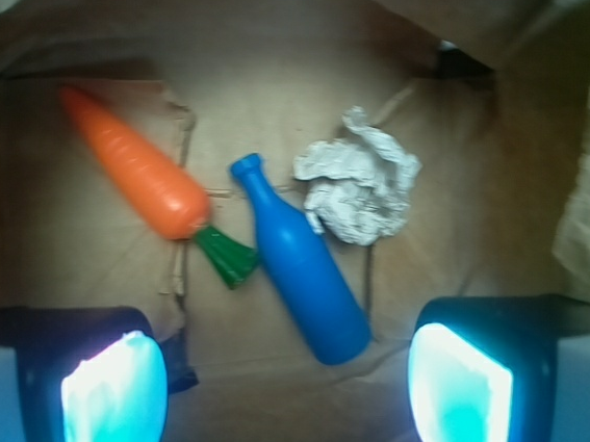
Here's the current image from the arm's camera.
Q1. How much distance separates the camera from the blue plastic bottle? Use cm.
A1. 16 cm

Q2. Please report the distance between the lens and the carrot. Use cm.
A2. 15 cm

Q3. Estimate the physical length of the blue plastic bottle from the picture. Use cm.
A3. 11 cm

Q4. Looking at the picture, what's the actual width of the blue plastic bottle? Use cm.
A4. 3 cm

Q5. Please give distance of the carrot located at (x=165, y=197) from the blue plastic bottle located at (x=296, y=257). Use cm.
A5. 6 cm

